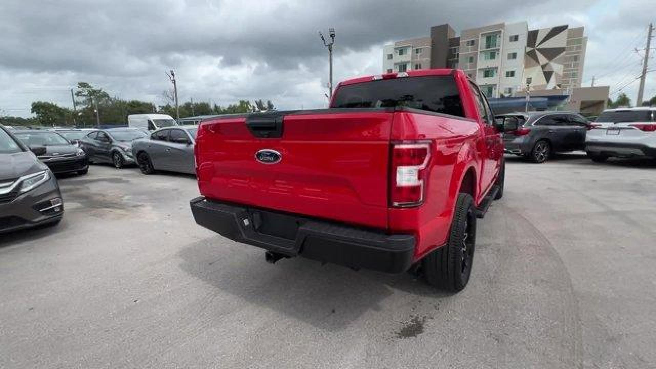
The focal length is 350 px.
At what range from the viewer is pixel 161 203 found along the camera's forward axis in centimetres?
652

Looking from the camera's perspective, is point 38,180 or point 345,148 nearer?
point 345,148

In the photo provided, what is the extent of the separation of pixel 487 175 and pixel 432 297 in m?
1.97

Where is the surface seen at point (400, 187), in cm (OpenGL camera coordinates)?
(42, -2, -198)

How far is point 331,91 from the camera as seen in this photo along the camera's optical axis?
19359 mm

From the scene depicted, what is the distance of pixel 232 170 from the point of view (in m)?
2.81

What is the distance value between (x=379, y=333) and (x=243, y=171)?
62.4 inches

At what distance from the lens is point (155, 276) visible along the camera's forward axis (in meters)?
3.42

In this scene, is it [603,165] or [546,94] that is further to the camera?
[546,94]

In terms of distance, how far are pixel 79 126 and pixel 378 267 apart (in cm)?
7571

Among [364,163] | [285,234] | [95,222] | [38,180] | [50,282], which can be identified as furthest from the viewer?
[95,222]

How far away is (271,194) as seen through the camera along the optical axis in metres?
2.57

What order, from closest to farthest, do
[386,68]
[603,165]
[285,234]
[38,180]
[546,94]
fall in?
[285,234], [38,180], [603,165], [546,94], [386,68]

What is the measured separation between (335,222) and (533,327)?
64.3 inches

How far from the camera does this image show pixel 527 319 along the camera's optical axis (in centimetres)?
257

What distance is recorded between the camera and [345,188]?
217 centimetres

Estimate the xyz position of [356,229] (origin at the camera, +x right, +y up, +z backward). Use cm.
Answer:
(18, -29, -222)

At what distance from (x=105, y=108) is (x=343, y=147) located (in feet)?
275

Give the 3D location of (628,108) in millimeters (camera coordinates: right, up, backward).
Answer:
(8107, 2053, -9320)

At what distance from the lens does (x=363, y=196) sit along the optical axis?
2105 mm

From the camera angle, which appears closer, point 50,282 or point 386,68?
point 50,282

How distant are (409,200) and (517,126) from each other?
384 cm

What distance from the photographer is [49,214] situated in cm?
451
